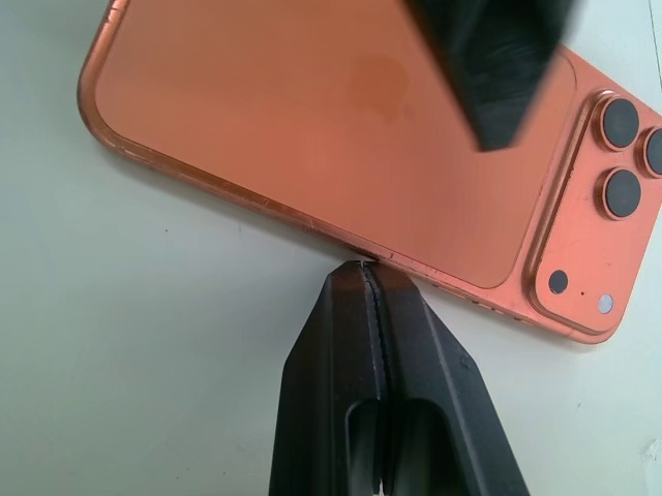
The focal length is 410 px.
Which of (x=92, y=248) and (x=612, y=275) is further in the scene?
(x=612, y=275)

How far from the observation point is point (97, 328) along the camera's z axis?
0.278ft

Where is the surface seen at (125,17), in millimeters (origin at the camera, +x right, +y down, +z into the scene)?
(-40, -46, 80)

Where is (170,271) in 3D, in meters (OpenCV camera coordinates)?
(-0.035, 0.005, 0.091)

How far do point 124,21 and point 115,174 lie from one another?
0.030 metres

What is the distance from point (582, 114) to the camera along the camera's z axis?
0.397 feet

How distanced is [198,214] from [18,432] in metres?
0.057

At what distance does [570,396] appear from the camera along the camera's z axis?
0.418 feet

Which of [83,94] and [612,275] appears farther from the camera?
[612,275]

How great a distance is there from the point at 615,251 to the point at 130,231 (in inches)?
5.26

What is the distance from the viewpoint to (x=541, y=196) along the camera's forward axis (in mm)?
114

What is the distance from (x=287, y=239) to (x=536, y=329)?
84 mm

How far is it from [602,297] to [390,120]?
0.276 feet

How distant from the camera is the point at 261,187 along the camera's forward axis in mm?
88

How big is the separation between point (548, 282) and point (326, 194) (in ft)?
0.225

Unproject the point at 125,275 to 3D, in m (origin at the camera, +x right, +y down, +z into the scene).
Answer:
(-0.043, 0.006, 0.088)

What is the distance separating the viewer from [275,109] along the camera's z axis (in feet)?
0.295

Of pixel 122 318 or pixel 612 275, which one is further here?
pixel 612 275

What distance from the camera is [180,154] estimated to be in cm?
8.3

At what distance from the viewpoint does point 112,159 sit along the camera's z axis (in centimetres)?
8.6

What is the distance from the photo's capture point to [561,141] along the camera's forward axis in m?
0.118
